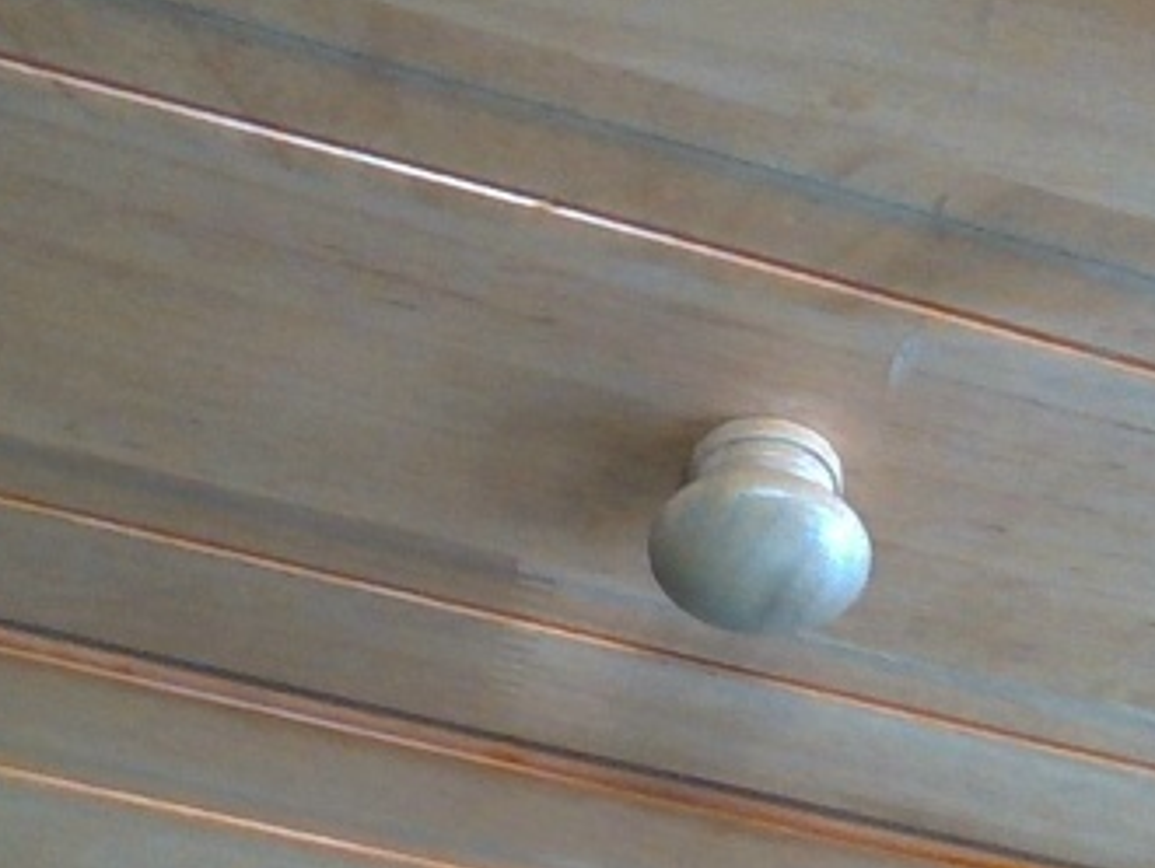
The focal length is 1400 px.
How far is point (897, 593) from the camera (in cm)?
18.5
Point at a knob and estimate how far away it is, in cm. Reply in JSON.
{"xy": [761, 537], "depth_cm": 15.5}
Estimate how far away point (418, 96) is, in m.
0.137
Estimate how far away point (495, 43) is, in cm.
13.2
